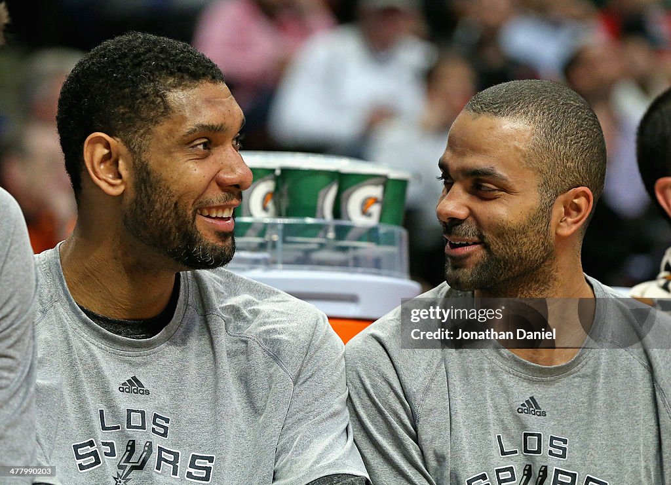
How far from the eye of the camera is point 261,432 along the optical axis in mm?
3605

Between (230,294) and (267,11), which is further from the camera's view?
(267,11)

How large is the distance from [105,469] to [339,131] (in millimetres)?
6348

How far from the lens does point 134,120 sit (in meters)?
3.65

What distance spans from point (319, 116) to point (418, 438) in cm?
613

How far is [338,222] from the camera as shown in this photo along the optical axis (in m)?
5.05

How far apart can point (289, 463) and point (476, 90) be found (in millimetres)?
6416

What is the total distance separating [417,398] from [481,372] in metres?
0.15

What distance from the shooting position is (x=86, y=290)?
12.0 ft

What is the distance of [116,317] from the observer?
3.67m

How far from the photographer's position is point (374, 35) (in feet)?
32.8

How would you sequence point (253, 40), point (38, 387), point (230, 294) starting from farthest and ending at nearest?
point (253, 40), point (230, 294), point (38, 387)

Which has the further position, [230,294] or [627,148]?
[627,148]

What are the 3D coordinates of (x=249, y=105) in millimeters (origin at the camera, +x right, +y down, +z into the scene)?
(-437, -698, 9789)

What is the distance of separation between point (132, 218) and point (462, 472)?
2.59 ft

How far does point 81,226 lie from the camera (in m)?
3.77

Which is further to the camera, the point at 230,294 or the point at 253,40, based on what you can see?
the point at 253,40

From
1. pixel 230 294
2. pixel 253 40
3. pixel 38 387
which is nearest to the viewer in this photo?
pixel 38 387

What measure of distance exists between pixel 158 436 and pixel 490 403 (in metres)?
0.65

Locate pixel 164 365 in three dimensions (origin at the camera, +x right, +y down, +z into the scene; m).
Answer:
(-0.32, 0.23, 3.60)

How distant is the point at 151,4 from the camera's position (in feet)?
32.5

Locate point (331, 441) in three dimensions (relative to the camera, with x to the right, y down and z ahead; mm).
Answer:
(-8, 369, 3574)

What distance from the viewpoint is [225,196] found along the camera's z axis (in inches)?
146
